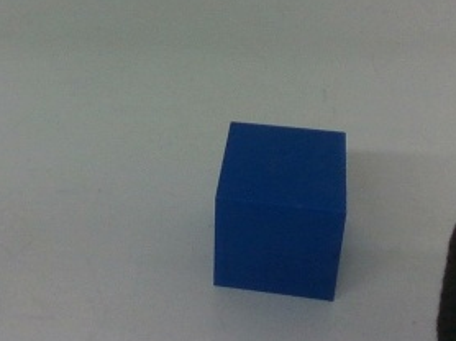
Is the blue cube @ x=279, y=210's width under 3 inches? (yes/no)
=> yes
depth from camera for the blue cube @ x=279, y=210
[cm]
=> approx. 27.7 centimetres
